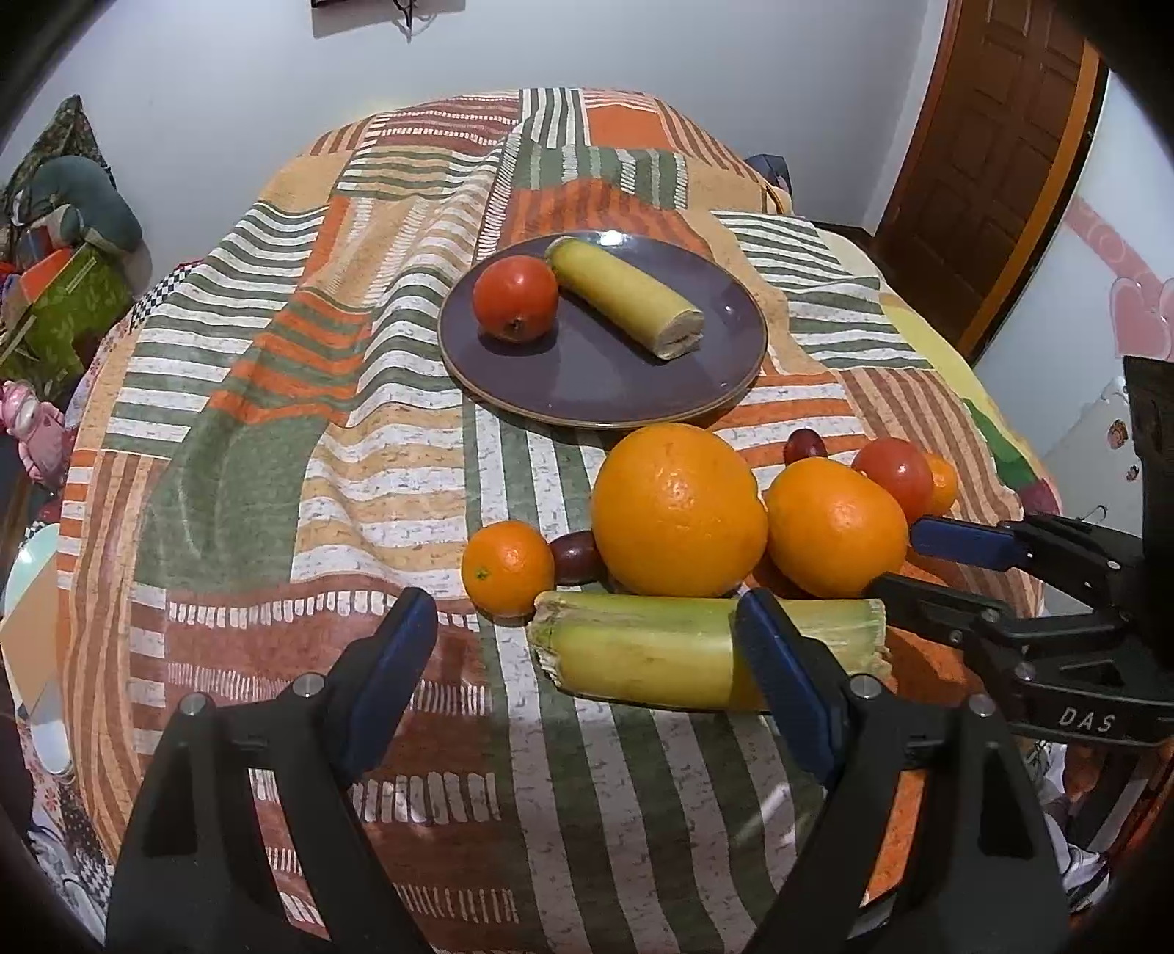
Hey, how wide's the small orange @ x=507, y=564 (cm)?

3.2 cm

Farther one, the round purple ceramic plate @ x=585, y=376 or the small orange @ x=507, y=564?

the round purple ceramic plate

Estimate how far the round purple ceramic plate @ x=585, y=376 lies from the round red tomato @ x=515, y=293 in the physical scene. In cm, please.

5.8 cm

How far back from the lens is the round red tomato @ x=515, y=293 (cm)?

22.0 cm

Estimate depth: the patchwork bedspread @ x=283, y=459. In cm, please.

18.4 cm

